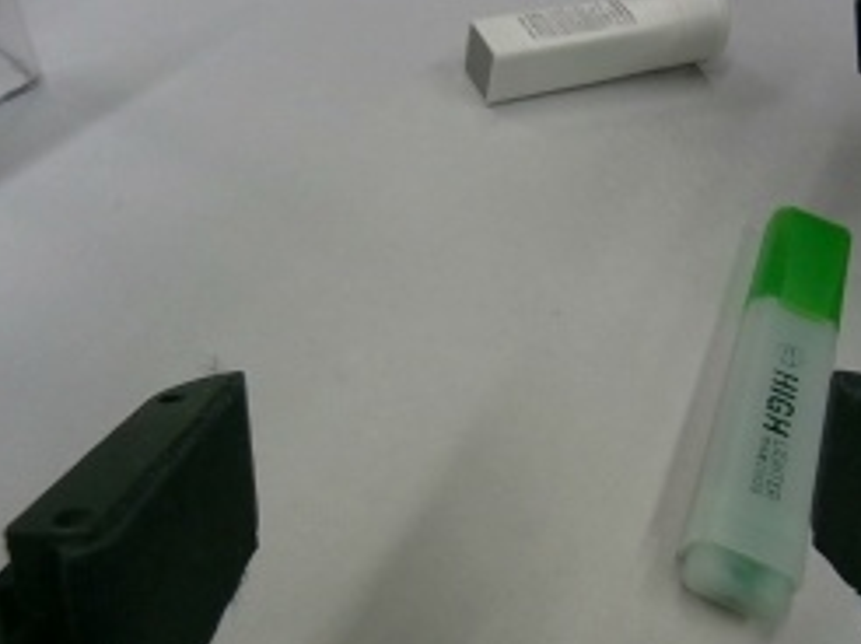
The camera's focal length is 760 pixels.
Which side should I shove the small white eraser-like block near (565,47) from, right or left, so it slides out of the frame across the closer side edge?
Answer: left
Does moving the small white eraser-like block near (565,47) to the image centre require decreasing its x-coordinate?
Answer: yes
